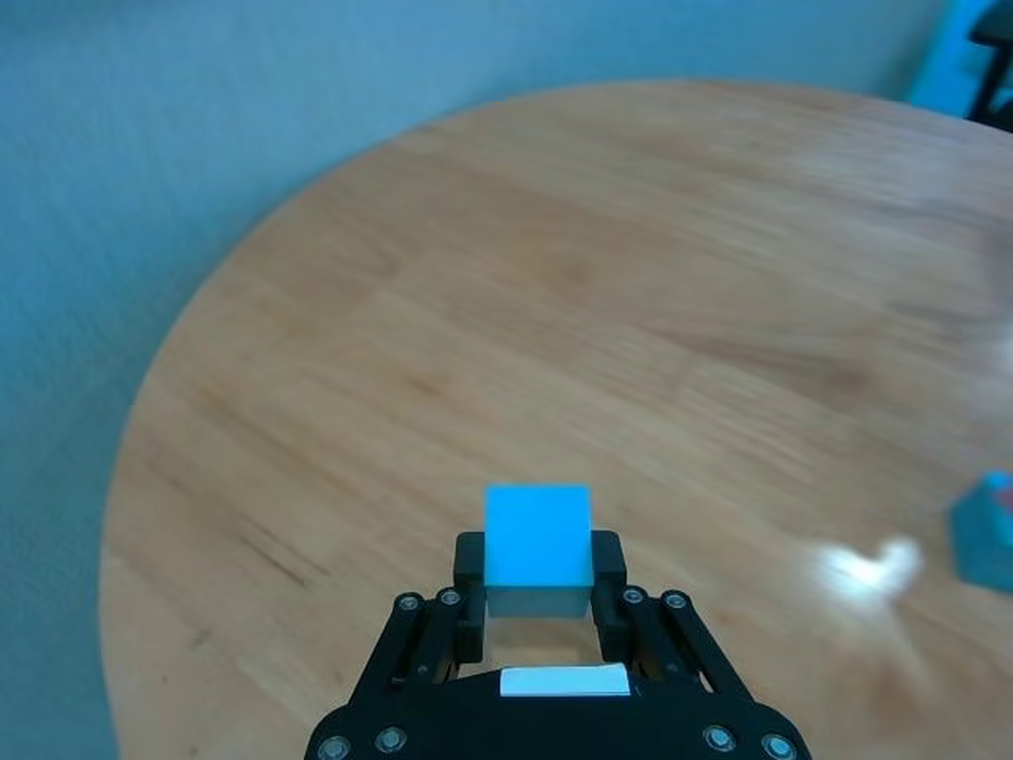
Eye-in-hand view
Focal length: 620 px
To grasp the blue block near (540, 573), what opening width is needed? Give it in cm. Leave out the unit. 2.9
